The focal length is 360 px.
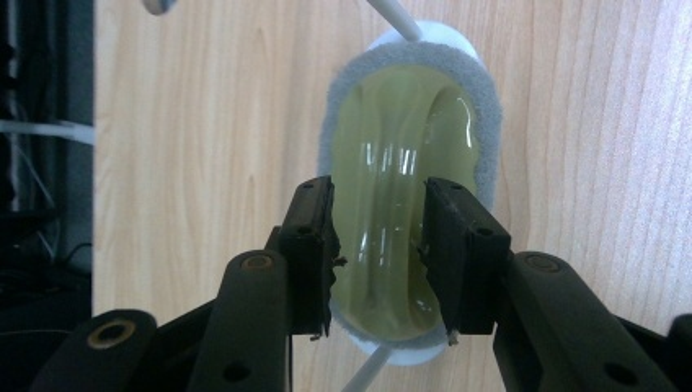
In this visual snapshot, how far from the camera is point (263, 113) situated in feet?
0.769

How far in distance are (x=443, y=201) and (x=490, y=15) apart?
5.08 inches

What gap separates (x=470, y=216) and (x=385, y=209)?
3.7 centimetres

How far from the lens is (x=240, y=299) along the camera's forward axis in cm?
6.2

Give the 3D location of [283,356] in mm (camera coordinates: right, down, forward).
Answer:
(-9, 23, 51)

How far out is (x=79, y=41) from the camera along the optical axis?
1460mm

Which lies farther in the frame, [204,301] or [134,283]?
[134,283]

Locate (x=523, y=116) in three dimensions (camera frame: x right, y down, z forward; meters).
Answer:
(0.084, -0.038, 0.168)

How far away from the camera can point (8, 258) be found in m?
1.572

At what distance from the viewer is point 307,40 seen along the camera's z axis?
21.6 centimetres

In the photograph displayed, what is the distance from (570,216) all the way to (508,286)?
116 millimetres

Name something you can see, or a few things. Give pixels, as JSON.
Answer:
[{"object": "yellow-green sponge", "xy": [408, 147]}]

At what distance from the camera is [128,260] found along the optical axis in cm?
31.5

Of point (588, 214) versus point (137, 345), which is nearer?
point (137, 345)

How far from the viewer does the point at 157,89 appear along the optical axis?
278mm

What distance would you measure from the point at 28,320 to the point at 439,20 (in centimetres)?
169.5

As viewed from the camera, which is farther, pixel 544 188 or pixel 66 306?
pixel 66 306

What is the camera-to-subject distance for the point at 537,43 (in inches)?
6.43
